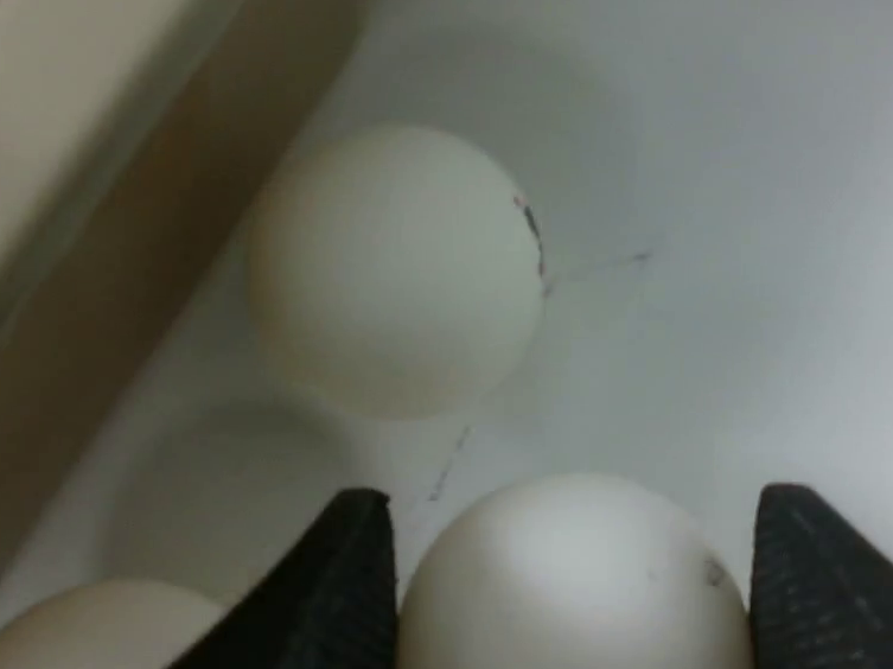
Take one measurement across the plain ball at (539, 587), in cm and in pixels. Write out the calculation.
True size ≈ 3.3 cm
Edges: (409, 587), (737, 587)
Size in pixels = 737 − 409 = 328 px
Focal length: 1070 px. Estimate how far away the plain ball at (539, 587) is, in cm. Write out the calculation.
Distance = focal length × true size / size in pixels = 1070 × 3.3 / 328 = 10.8 cm
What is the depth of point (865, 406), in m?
0.171
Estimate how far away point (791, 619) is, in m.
0.101
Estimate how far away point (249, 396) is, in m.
0.181
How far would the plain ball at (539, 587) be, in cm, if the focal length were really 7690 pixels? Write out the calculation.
Distance = focal length × true size / size in pixels = 7690 × 3.3 / 328 = 77.4 cm
